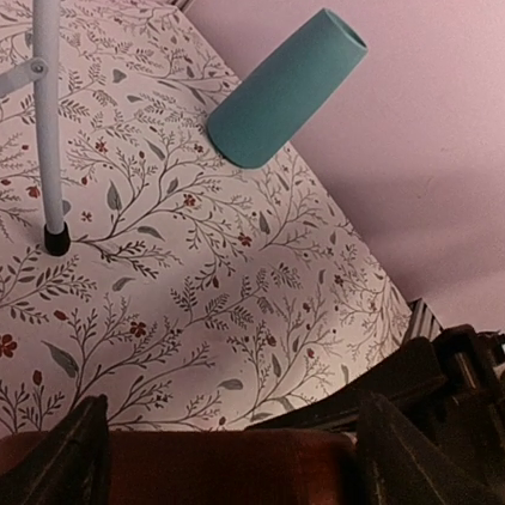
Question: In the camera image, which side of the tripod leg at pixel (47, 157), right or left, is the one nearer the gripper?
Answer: right

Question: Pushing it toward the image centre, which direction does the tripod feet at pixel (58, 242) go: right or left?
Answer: right

